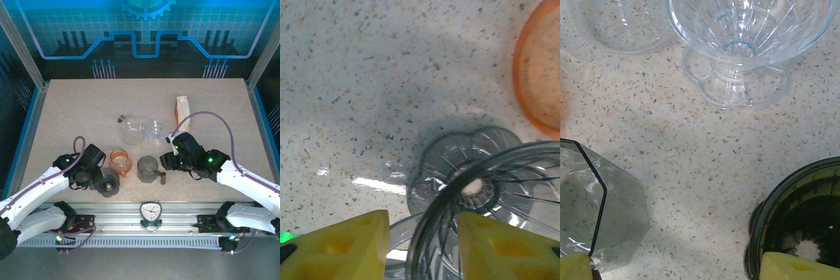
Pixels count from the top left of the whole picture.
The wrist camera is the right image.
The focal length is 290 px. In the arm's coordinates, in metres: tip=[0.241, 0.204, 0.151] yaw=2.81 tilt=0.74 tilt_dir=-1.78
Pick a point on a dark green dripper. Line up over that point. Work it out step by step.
Dark green dripper: at (839, 228)
Going straight down, the gripper lands at: (695, 251)
Error right in the picture ≈ 0.099 m
Error up in the picture ≈ 0.015 m
Picture right, in the arm's axes = (cos(yaw), sin(yaw)) = (cos(2.81), sin(2.81)) = (-0.946, 0.326)
Picture up, in the arm's axes = (-sin(yaw), cos(yaw)) = (-0.326, -0.946)
Move = error right × picture right + error up × picture up = 0.099 × (-0.946, 0.326) + 0.015 × (-0.326, -0.946) = (-0.099, 0.018) m
Target = tip + move = (0.241, 0.204) + (-0.099, 0.018) = (0.142, 0.222) m
Length of the move = √((-0.099)² + 0.018²) = 0.101 m
Lined up before the move (within 0.02 m)? 0.101 ≥ 0.02, so no
